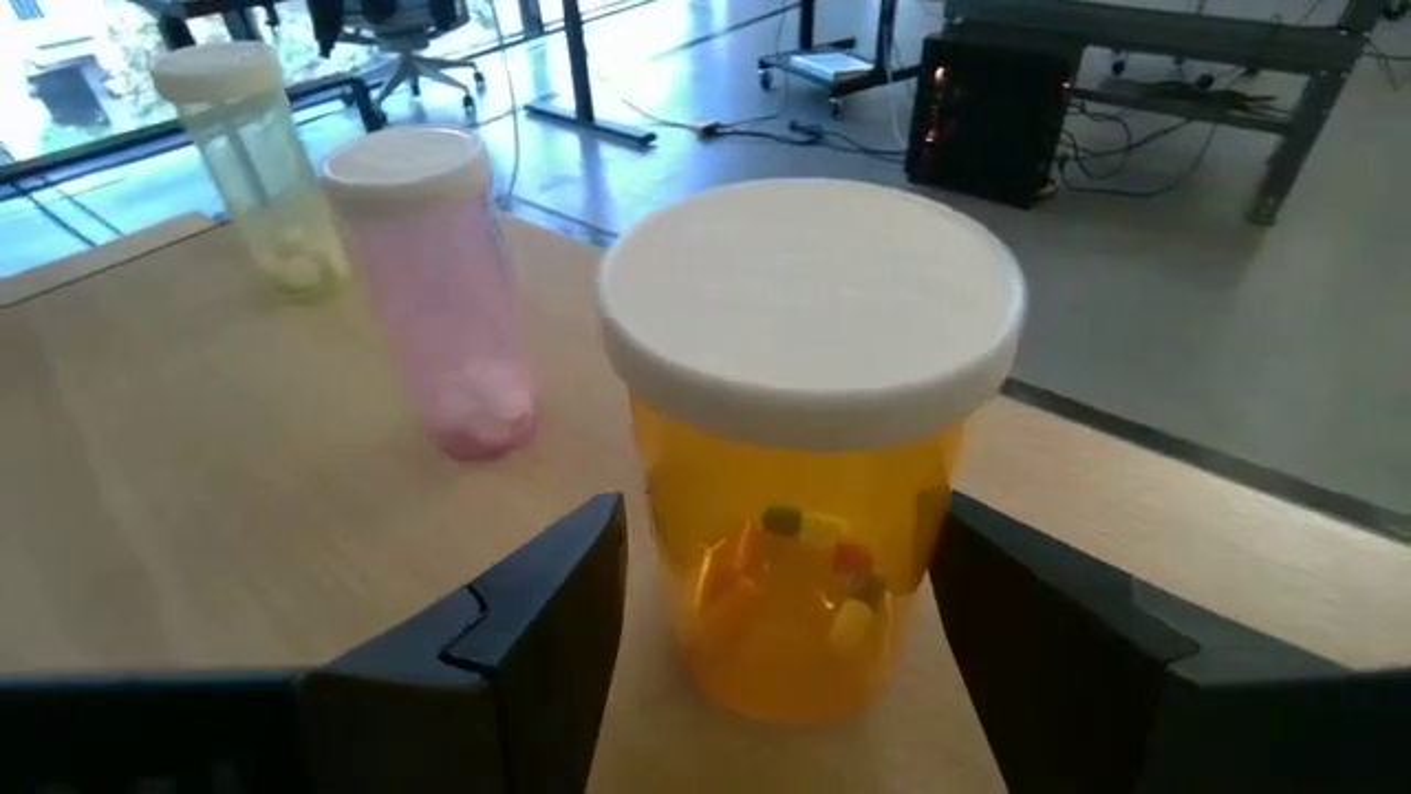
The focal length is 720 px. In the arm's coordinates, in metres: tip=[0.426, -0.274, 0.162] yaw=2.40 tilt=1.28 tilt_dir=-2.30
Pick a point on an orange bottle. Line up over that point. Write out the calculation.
Orange bottle: pixel (803, 530)
Spot straight below the gripper: (791, 521)
Error right in the image ≈ 0.000 m
Error up in the image ≈ -0.023 m
Image right, in the arm's axes = (cos(yaw), sin(yaw)) = (cos(2.40), sin(2.40)) = (-0.737, 0.675)
Image up, in the arm's axes = (-sin(yaw), cos(yaw)) = (-0.675, -0.737)
Move = error right × image right + error up × image up = 0.000 × (-0.737, 0.675) + (-0.023) × (-0.675, -0.737) = (0.016, 0.017) m
Target = tip + move = (0.426, -0.274) + (0.016, 0.017) = (0.442, -0.257) m
Distance to move = √(0.016² + 0.017²) = 0.023 m
Lined up before the move (within 0.02 m)? 0.023 ≥ 0.02, so no
